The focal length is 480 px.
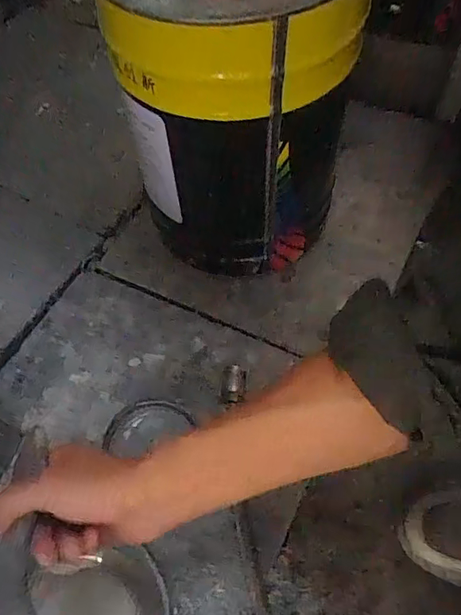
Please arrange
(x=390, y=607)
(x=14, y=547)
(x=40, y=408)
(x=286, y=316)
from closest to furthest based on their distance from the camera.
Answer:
(x=14, y=547)
(x=390, y=607)
(x=40, y=408)
(x=286, y=316)

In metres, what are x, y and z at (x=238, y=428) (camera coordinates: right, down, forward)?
(0.005, 0.080, 0.312)

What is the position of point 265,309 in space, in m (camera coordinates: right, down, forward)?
(0.046, 0.004, 0.633)

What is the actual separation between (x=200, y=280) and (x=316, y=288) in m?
0.157

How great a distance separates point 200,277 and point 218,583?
1.233 feet

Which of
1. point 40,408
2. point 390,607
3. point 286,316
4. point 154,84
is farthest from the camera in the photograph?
point 286,316

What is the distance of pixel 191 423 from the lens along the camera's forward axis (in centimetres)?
52.6

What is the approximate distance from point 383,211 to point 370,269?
94mm

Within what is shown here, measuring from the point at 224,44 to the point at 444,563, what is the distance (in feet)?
1.750

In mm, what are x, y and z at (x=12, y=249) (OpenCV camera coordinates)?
(-313, -83, 689)

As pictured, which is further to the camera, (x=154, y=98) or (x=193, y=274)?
(x=193, y=274)

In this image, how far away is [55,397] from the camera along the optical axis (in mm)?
569

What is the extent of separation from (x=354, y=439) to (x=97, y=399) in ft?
1.142

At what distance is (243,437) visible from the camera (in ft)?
1.021

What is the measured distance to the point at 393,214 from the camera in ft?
2.362

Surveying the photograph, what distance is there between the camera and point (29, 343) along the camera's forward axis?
24.21 inches

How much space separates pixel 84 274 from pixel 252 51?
1.255 feet

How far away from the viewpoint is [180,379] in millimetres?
575

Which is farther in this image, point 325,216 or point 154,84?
point 325,216

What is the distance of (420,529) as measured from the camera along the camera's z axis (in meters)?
0.505

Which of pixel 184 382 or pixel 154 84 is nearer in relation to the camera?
pixel 154 84

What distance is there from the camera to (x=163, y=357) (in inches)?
23.50

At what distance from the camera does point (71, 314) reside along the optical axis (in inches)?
25.10
